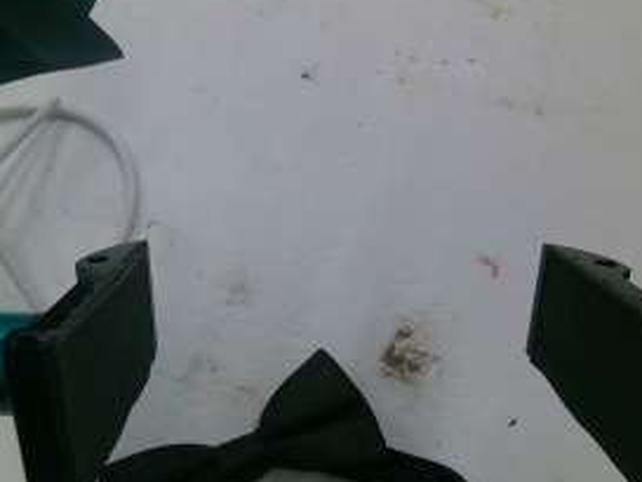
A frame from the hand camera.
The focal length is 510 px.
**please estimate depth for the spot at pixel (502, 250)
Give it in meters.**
around 0.224 m

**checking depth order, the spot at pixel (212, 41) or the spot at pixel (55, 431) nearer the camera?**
the spot at pixel (55, 431)

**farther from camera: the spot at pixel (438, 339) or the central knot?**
the spot at pixel (438, 339)

